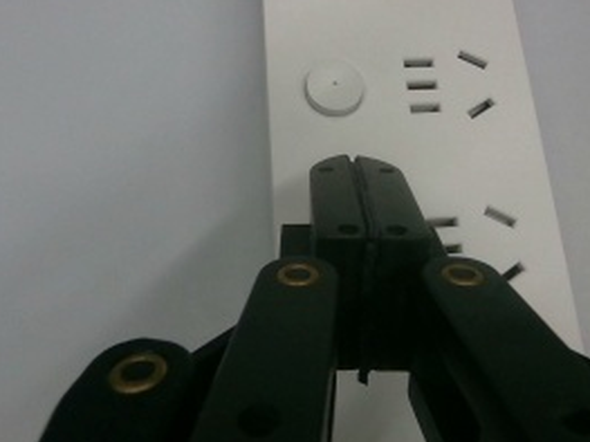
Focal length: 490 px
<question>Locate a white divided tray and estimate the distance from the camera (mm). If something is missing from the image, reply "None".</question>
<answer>None</answer>
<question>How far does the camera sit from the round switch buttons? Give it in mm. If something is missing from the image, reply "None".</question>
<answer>Looks like 120 millimeters.</answer>
